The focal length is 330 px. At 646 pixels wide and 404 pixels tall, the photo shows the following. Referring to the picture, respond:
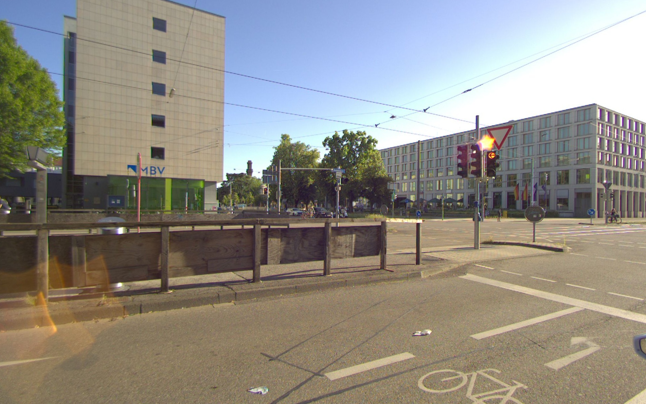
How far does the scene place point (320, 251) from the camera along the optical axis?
21.1 ft

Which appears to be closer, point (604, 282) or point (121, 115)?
point (604, 282)

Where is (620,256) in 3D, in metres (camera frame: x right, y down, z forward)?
(8.92, 1.58, 9.98)

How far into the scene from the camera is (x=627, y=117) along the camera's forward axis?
78933mm

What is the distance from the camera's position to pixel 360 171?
60091mm

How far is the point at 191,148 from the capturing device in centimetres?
3758

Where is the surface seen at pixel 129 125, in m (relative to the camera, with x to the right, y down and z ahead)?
(-19.87, -7.50, 34.62)

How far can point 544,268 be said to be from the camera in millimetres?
7970

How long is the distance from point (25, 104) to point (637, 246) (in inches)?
1407

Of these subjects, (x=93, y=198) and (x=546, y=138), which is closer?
(x=93, y=198)

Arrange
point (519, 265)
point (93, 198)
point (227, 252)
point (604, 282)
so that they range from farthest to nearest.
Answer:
point (93, 198), point (519, 265), point (604, 282), point (227, 252)

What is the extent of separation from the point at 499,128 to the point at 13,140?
1189 inches

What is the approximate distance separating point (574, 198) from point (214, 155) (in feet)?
246

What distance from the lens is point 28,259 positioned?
4.29 metres

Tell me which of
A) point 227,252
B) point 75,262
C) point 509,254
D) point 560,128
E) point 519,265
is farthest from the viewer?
point 560,128

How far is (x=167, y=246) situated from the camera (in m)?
5.11

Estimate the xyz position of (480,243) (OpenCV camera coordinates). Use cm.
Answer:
(575, 146, 1220)

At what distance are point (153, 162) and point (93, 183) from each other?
18.9ft

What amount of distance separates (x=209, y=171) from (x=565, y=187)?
75206mm

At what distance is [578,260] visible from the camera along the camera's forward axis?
9191mm

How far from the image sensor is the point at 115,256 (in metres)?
4.78

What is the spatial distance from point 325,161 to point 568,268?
60715mm
